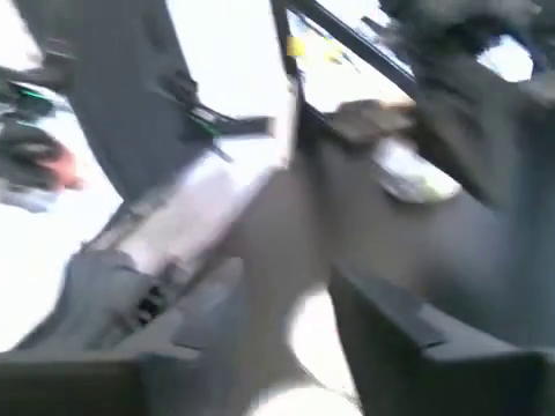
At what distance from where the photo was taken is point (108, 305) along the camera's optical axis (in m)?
0.32

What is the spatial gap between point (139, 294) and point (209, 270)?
4.14 inches

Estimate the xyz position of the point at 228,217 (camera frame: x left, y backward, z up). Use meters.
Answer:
(0.066, -0.501, -0.013)

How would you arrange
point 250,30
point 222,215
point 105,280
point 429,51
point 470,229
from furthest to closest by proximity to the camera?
point 250,30, point 222,215, point 470,229, point 105,280, point 429,51

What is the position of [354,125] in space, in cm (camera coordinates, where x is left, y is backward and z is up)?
(-5.8, -29.1, 6.3)

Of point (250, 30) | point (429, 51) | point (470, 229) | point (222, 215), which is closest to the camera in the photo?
point (429, 51)

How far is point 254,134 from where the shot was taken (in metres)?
0.71

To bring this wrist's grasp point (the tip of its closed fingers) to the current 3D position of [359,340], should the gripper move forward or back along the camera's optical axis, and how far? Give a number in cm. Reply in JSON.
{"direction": "back", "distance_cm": 2.4}

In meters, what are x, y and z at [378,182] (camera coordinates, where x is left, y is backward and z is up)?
(-0.128, -0.488, 0.033)

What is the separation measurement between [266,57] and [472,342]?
639 millimetres

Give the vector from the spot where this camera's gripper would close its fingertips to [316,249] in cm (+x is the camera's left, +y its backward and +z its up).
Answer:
(-3.6, -29.7, -2.5)

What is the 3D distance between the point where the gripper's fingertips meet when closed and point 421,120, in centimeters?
20.1

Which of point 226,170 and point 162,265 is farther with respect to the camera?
point 226,170

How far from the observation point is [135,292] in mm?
322

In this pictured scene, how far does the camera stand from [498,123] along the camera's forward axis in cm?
24.6

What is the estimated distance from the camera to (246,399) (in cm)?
28.1

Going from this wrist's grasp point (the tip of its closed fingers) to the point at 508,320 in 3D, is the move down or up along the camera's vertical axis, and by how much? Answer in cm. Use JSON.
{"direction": "down", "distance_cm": 6.5}

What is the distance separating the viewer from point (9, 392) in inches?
1.37

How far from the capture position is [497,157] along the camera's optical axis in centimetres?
24.0

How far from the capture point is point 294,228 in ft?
1.47

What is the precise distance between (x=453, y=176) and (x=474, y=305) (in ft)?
0.38

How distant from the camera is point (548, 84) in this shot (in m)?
0.26

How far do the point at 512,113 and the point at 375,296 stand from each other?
22.6cm

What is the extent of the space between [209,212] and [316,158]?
183 millimetres

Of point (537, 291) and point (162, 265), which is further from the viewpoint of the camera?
point (162, 265)

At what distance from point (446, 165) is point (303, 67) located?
0.42 metres

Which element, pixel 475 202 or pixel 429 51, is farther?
pixel 475 202
